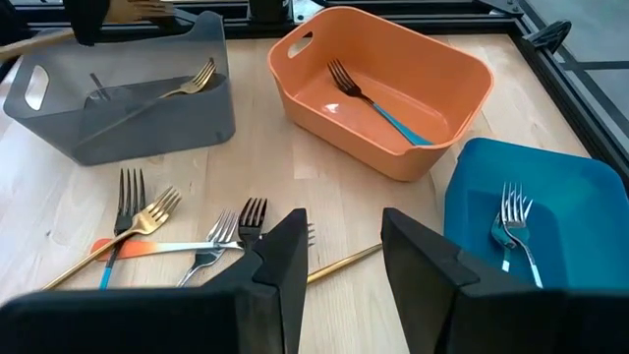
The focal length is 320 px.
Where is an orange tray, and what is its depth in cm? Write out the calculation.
Position in the image: (427, 82)
Endpoints: (337, 146), (404, 28)
Size in pixels = √((404 - 337)² + (146 - 28)²) = 136 px
True size ≈ 15.4 cm
Distance from the camera = focal length × true size / size in pixels = 320 × 15.4 / 136 = 36.2 cm
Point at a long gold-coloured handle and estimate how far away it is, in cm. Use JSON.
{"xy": [324, 271], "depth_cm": 27.6}
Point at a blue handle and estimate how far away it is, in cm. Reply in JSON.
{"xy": [414, 138], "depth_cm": 36.4}
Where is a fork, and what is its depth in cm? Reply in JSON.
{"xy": [350, 88], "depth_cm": 40.0}
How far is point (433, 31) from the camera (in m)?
0.48
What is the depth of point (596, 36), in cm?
190.8
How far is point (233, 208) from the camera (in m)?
0.32
